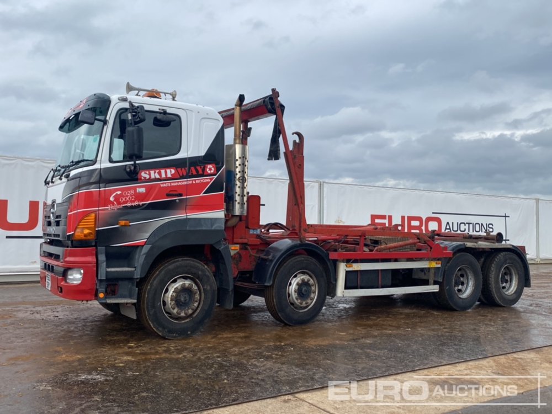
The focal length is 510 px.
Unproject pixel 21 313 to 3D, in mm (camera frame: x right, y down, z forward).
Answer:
(-4068, 1709, 8227)

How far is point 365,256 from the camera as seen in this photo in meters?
8.09

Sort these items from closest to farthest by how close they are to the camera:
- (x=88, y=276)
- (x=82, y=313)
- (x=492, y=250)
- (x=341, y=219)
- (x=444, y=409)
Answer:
1. (x=444, y=409)
2. (x=88, y=276)
3. (x=82, y=313)
4. (x=492, y=250)
5. (x=341, y=219)

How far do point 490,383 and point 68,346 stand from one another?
15.2 feet

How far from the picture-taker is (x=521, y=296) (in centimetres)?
1150

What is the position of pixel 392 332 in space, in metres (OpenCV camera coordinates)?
(1.65, 1.77, 7.29)

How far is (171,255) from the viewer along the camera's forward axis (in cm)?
656

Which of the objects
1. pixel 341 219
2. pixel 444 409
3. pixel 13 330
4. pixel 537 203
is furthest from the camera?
pixel 537 203

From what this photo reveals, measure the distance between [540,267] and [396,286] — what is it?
12807 millimetres

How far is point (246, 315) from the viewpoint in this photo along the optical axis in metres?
8.38

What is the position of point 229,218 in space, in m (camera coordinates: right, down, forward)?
(-0.64, 0.16, 7.13)

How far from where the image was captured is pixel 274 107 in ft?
25.0

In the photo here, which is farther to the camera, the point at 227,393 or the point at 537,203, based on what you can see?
the point at 537,203

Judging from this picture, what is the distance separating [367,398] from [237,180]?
3556 millimetres

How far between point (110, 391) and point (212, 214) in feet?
8.99

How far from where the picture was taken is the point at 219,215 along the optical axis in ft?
22.1

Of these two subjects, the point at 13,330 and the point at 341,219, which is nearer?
the point at 13,330

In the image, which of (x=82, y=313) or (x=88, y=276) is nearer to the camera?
(x=88, y=276)

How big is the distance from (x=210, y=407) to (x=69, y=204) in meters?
3.08

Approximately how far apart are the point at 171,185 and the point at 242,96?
1744mm

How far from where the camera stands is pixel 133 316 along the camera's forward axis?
255 inches

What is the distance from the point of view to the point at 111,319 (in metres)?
7.73

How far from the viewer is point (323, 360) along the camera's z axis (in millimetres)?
5602
